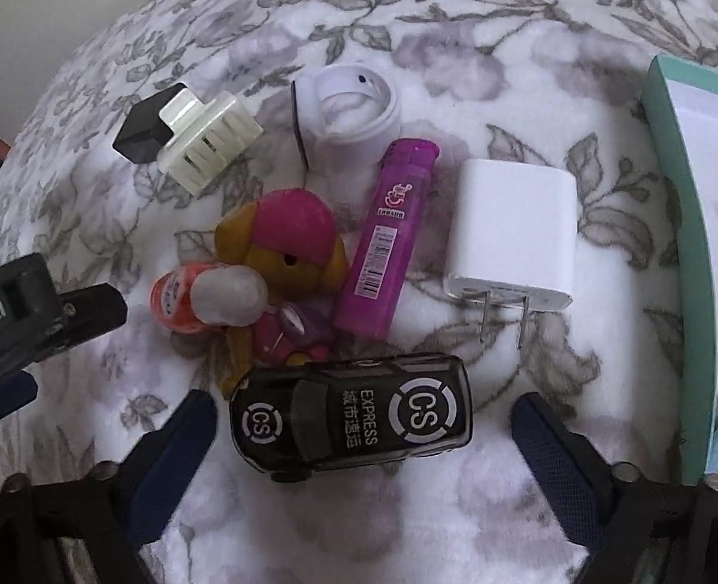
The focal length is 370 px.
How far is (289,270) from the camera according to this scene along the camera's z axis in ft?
0.386

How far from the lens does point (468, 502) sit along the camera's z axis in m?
0.106

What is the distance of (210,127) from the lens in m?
0.151

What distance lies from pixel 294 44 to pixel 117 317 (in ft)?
0.631

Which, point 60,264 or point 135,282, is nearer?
point 135,282

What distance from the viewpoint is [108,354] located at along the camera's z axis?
0.548ft

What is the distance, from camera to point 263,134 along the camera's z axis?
0.580ft

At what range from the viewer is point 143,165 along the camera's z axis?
20.3cm

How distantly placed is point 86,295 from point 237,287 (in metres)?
0.062

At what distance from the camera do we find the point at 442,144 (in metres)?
0.145

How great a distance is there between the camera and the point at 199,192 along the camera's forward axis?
0.581ft

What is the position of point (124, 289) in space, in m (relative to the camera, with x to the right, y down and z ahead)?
(-0.130, -0.001, 0.175)

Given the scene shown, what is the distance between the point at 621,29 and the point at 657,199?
0.128 m

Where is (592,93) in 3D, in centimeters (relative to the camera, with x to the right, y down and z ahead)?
(11.2, -9.5, 13.2)

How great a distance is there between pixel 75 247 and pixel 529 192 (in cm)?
27.4

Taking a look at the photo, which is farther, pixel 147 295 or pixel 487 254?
pixel 147 295

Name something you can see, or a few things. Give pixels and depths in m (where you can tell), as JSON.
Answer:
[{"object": "tray", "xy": [695, 231]}, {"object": "black toy car", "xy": [354, 419], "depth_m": 0.088}]

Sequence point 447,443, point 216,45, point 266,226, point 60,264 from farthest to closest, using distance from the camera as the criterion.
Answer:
point 216,45 → point 60,264 → point 266,226 → point 447,443
